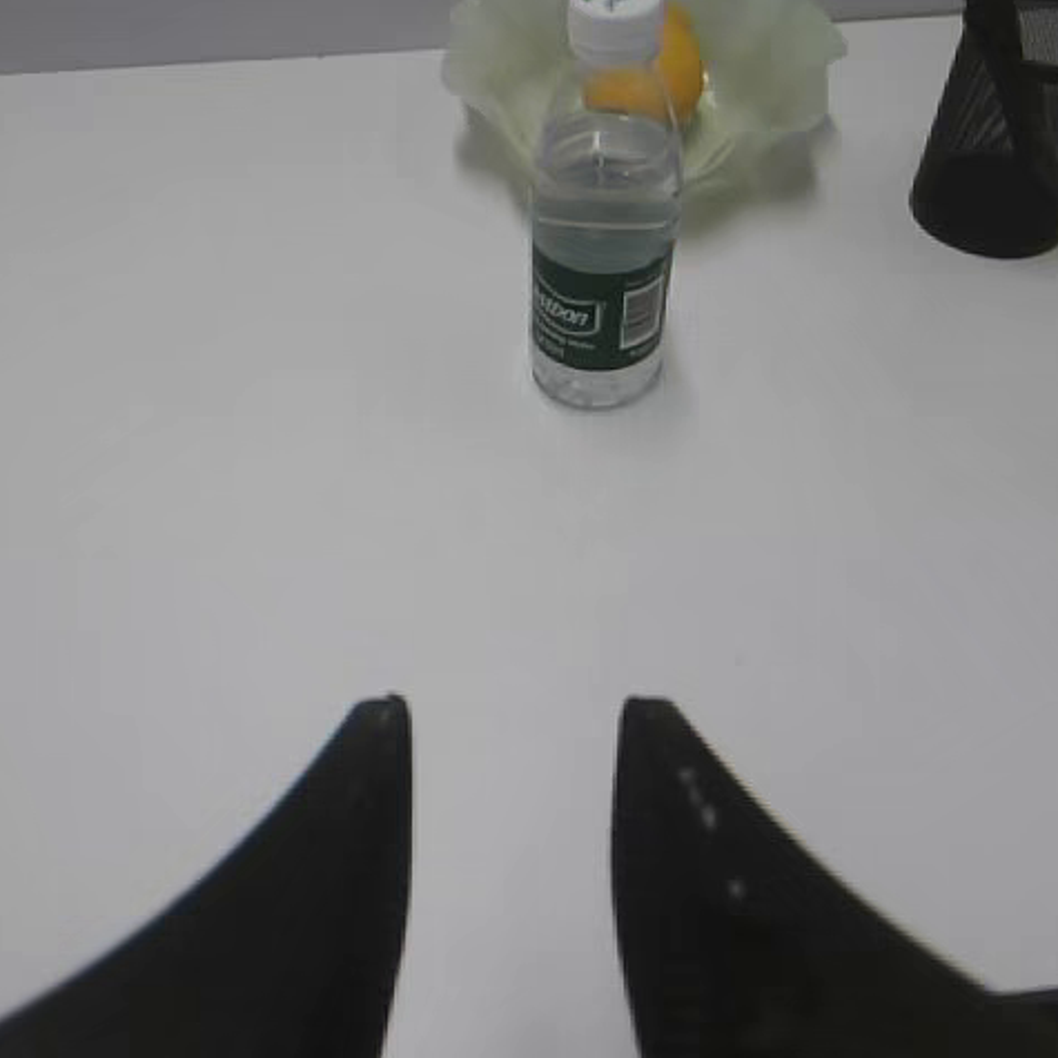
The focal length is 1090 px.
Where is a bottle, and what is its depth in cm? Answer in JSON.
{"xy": [606, 157], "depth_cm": 39.6}
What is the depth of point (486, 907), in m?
0.34
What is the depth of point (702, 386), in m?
0.49
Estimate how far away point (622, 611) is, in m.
0.41
